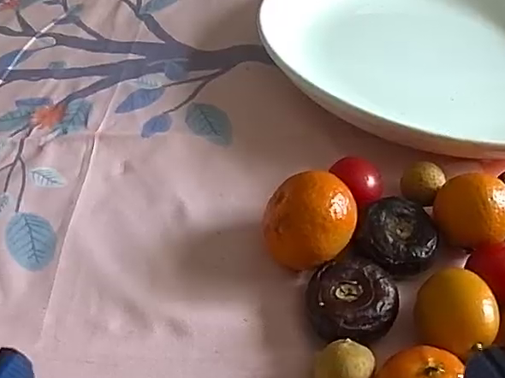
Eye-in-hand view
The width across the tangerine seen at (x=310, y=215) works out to 1.8 inches.
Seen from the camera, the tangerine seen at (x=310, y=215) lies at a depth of 8.8 inches.
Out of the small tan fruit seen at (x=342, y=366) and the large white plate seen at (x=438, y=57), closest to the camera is the small tan fruit.
